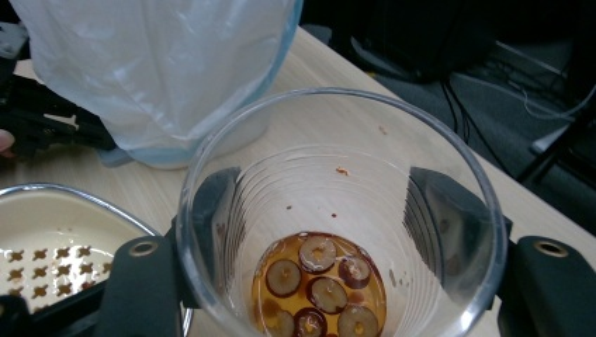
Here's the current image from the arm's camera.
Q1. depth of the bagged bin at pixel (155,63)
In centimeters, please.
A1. About 23.0 cm.

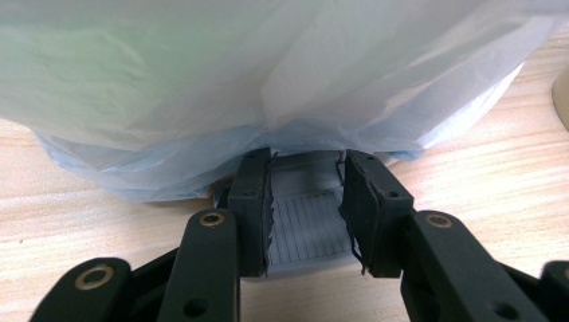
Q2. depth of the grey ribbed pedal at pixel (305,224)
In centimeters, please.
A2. About 10.2 cm.

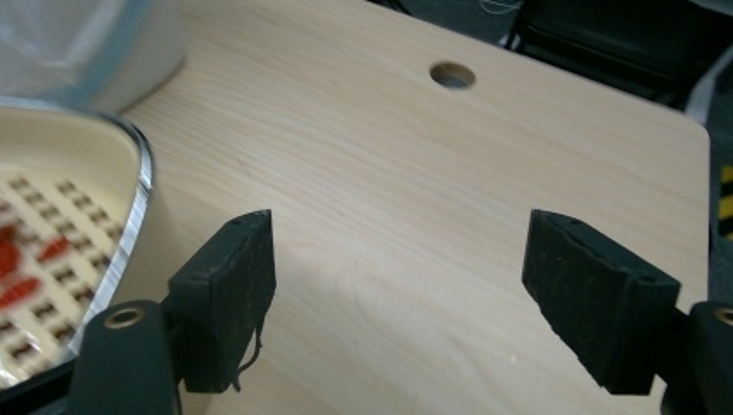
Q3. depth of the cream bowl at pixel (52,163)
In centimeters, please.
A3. About 15.4 cm.

